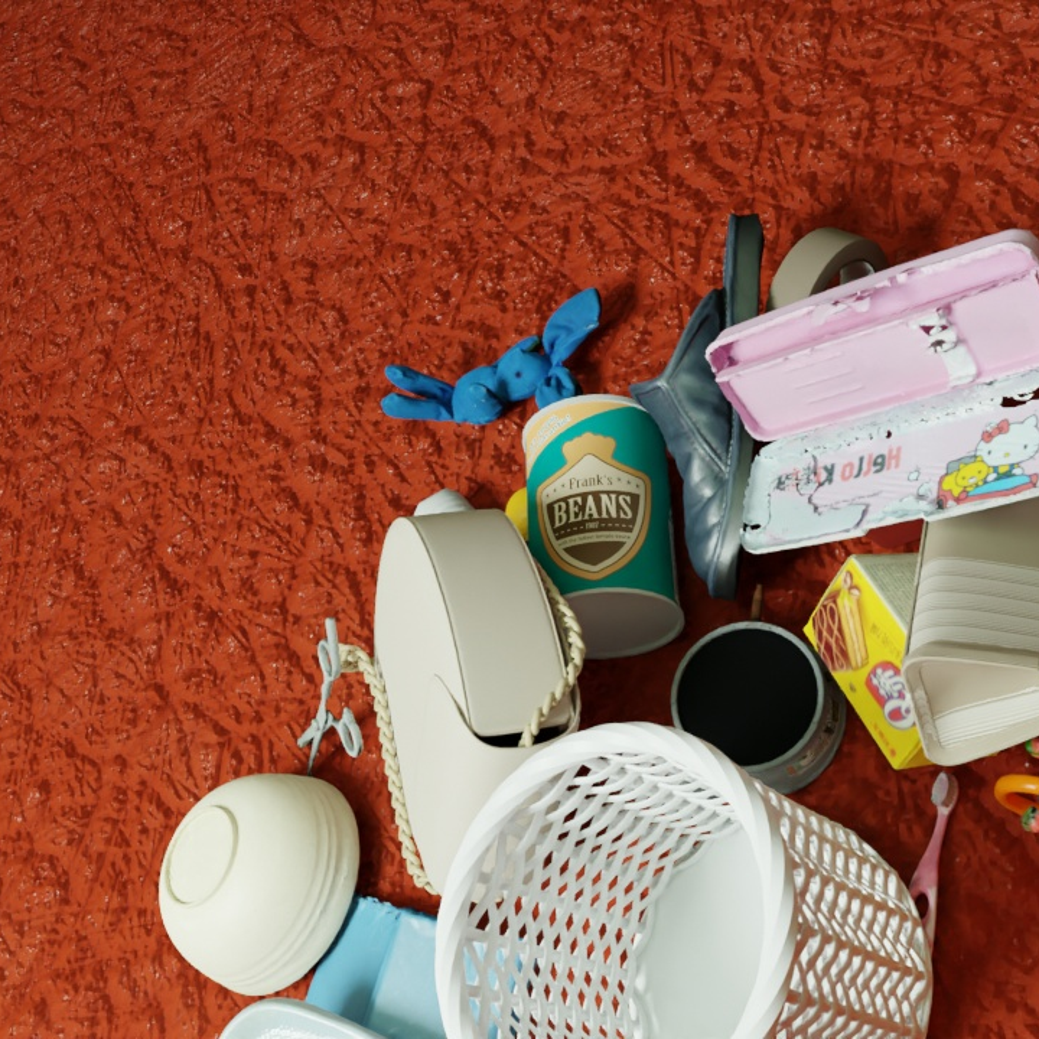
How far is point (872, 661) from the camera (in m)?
0.701
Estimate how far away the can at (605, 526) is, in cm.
87.0
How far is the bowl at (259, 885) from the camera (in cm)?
89.1
